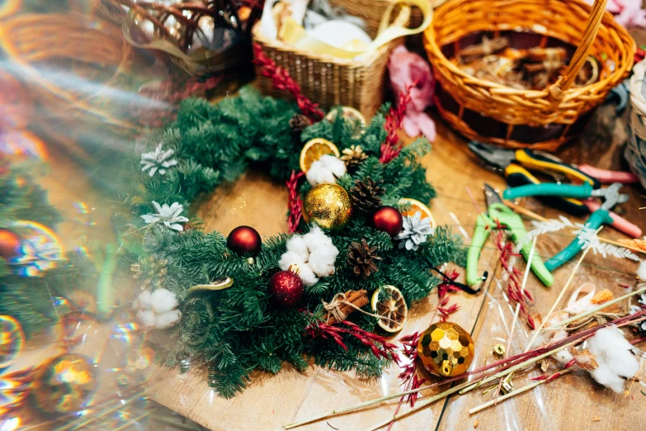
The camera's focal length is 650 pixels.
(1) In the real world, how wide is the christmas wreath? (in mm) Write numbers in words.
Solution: Three hundred eighty-six millimetres.
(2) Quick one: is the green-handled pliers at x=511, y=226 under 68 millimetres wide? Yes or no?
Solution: No.
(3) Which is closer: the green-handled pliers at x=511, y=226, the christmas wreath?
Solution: The christmas wreath.
